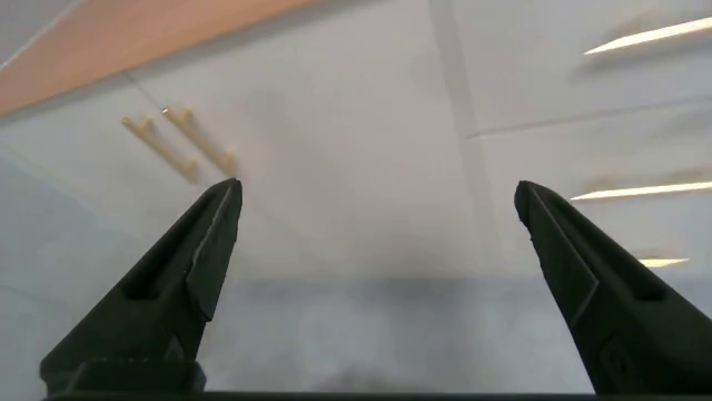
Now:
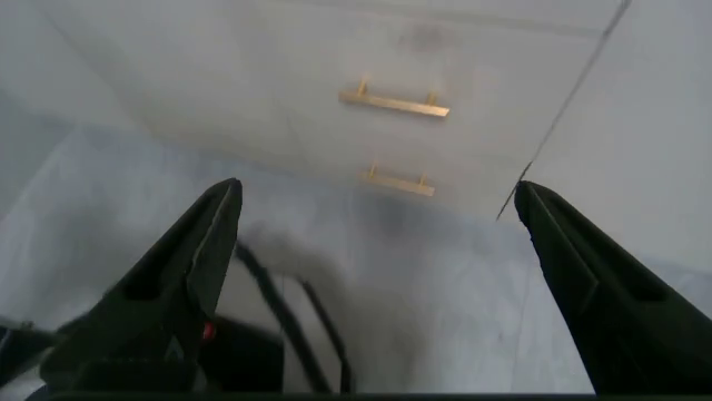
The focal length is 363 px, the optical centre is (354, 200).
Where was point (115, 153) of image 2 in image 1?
[272, 309]
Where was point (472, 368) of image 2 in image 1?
out of view
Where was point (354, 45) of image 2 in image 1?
[599, 154]
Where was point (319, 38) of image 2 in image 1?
[559, 157]
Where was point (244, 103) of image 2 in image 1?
[443, 232]
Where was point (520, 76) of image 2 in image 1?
out of view
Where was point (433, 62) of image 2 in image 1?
[691, 147]
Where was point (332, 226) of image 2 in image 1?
[525, 329]
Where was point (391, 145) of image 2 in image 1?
[612, 232]
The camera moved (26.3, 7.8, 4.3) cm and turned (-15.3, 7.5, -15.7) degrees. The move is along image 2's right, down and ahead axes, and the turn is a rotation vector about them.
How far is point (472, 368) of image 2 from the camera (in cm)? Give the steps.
Same point in image 1: out of view, so can't triangulate
Estimated depth ≈ 70.0 cm
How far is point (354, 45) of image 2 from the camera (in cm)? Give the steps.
Same point in image 1: (599, 154)
Lens distortion: small
Corrected for the turn = (599, 154) rotated by (15.3, -7.5, 15.7) degrees = (560, 121)
Parallax in x = 560 - 354 = 206 px
Pixels from centre = 560 - 354 = 206 px
Depth = (focal length * move right - pixels from centre * move ahead) / parallax = (363 * 26.3 - 206 * 4.3) / 206 = (9546.9 - 885.8) / 206 = 8661.1 / 206 = 42.0 cm
